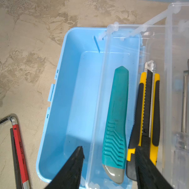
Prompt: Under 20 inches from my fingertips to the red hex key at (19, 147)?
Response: yes

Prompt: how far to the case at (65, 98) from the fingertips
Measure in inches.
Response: 6.9 inches

